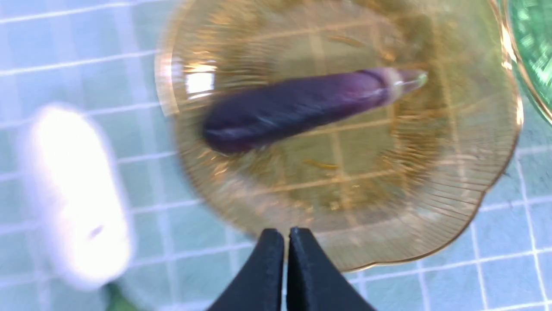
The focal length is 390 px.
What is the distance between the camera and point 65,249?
0.249 meters

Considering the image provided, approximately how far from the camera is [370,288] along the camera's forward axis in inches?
11.96

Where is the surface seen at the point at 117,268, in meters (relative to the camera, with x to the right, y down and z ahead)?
(-0.104, 0.070, 0.254)

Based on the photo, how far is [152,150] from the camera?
30.0cm

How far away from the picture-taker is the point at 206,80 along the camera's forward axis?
28.9cm

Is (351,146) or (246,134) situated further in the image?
(351,146)

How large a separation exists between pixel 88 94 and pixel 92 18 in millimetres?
59

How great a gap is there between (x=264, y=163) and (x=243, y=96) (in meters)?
0.055

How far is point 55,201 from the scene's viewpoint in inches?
9.89

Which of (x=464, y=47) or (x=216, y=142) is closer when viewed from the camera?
(x=216, y=142)

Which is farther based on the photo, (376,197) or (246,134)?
(376,197)

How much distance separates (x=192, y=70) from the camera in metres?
0.280

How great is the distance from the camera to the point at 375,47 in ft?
1.018

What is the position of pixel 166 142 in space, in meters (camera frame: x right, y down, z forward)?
(-0.086, -0.014, 0.301)

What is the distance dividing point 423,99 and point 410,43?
1.78 inches

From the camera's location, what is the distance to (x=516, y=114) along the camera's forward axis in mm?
295

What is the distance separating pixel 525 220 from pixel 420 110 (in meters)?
0.122

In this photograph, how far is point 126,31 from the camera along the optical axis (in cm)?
30.3

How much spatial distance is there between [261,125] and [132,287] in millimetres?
157

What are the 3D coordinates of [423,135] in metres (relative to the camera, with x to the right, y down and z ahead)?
(0.116, -0.020, 0.310)
